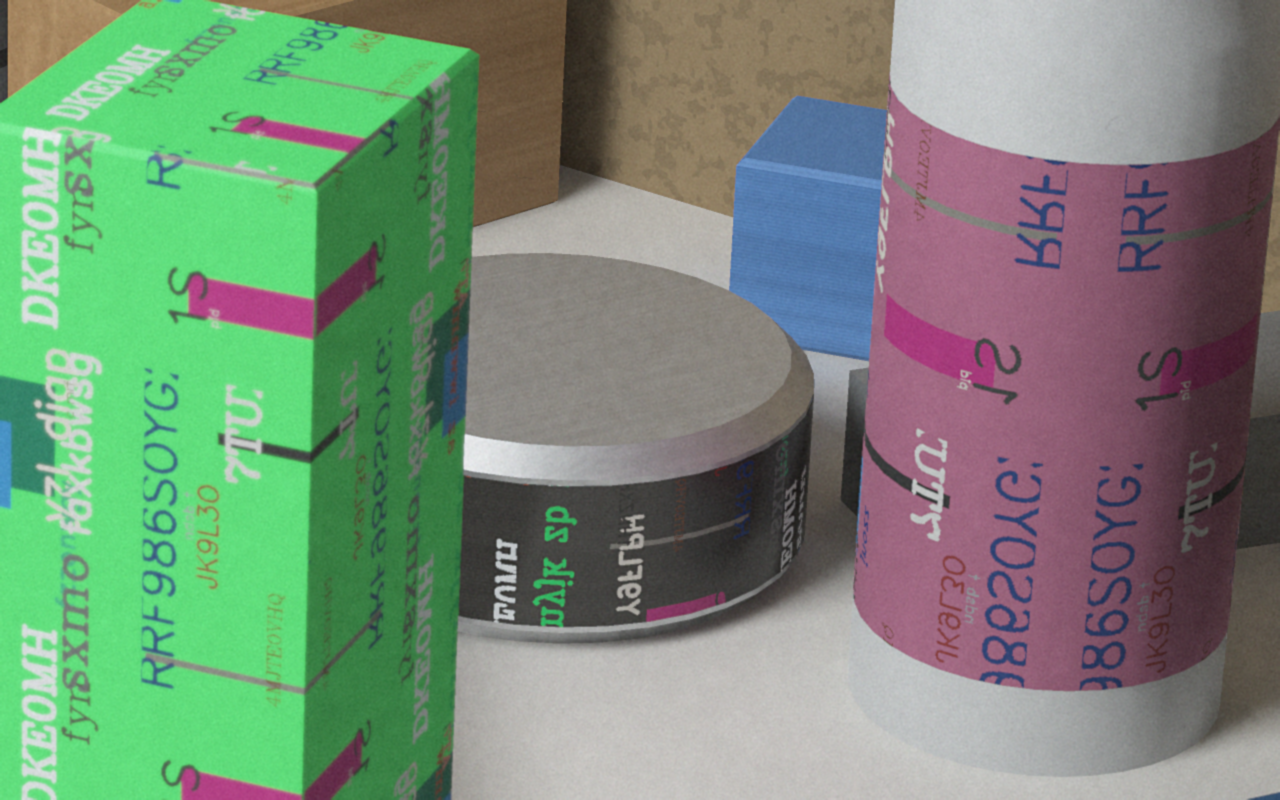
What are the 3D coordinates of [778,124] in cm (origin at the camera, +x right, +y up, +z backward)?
(2.5, 5.0, -100.5)

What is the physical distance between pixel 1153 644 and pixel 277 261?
29.6 cm

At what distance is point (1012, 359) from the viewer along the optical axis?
0.832m

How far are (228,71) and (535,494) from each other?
10.71 inches

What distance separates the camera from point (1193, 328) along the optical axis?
833 mm

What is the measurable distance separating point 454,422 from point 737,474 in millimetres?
254

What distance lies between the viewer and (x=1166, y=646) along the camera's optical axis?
33.71 inches

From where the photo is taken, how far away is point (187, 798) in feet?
2.030

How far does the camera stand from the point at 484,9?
3.368ft

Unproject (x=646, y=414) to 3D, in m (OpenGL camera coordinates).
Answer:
(0.001, -0.002, -0.890)

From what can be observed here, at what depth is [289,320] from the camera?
59.0 cm

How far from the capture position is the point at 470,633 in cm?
89.3

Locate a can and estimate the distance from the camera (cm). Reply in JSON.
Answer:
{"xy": [624, 450], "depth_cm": 87.9}

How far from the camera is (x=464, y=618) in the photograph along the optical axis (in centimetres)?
88.8

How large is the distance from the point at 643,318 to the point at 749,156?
0.075 m

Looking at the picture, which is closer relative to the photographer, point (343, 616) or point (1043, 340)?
point (343, 616)

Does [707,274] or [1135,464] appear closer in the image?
[1135,464]

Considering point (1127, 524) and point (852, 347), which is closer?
point (1127, 524)
